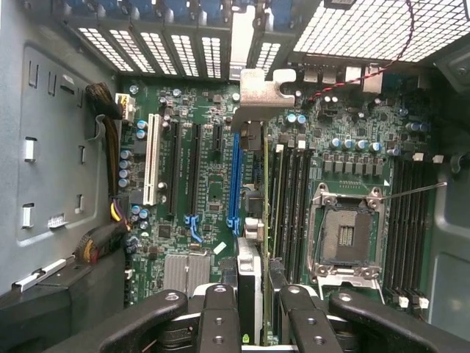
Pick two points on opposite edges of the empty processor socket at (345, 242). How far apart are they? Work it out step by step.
Actual size ≈ 5.7 cm
Endpoints: (344, 265), (348, 208)
Size in pixels = √((348 - 344)² + (265 - 208)²) = 57 px
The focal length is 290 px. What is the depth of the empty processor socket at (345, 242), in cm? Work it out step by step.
Depth = focal length × actual size / size in pixels = 290 × 5.7 / 57 = 29.0 cm
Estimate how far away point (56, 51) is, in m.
0.183
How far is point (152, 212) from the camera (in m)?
0.285
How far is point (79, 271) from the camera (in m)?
0.199
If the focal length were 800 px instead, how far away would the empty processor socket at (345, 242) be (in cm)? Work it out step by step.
Depth = focal length × actual size / size in pixels = 800 × 5.7 / 57 = 80.0 cm
